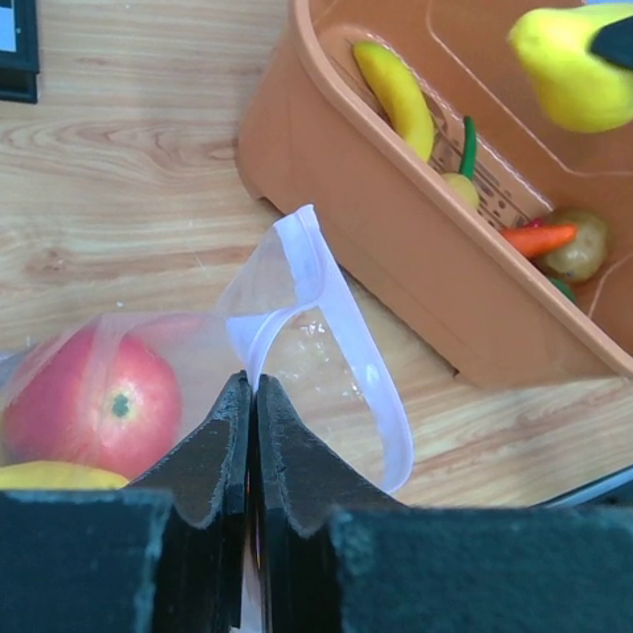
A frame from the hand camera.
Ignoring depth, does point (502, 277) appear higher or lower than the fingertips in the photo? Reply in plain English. Point (502, 277) is higher in the photo.
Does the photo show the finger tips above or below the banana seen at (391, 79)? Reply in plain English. The finger tips appear below the banana seen at (391, 79) in the photo.
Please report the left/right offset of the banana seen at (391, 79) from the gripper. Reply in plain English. Just about 0.118 m to the right.
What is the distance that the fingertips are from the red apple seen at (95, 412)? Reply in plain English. approx 0.106 m
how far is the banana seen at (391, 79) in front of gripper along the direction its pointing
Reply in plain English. Roughly 0.410 m ahead of the tips.
